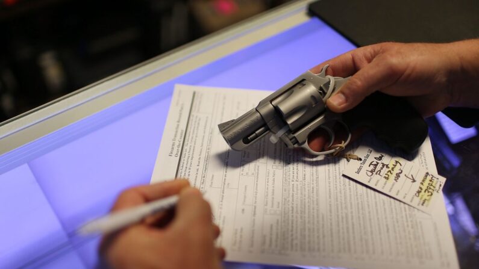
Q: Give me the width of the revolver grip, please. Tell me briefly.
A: About 0.039 meters across.
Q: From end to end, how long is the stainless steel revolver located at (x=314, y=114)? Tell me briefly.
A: Around 0.172 meters, longest side.
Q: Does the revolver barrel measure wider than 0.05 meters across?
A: No
